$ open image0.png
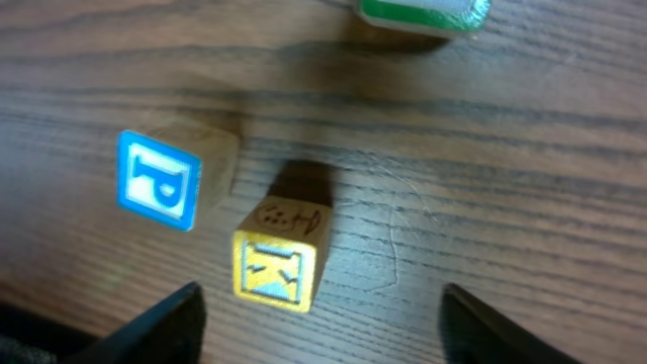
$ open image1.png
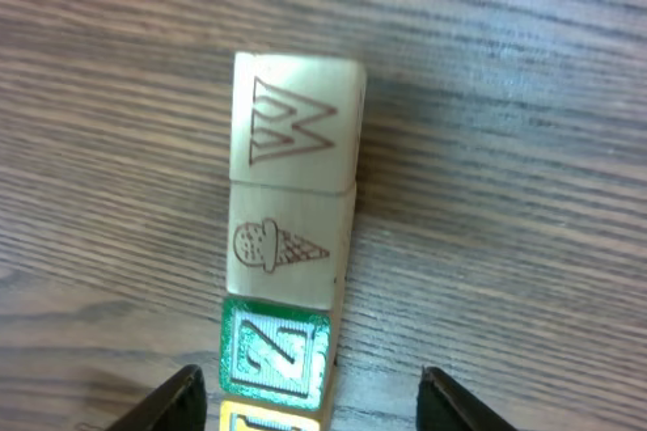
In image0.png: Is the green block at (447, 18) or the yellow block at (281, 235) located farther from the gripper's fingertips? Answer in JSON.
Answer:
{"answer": "green block"}
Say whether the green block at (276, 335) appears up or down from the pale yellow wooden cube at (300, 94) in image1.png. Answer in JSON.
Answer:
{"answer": "down"}
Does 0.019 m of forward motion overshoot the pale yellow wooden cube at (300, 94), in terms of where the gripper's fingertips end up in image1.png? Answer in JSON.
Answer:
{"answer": false}
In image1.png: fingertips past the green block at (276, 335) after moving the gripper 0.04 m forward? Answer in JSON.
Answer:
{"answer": true}
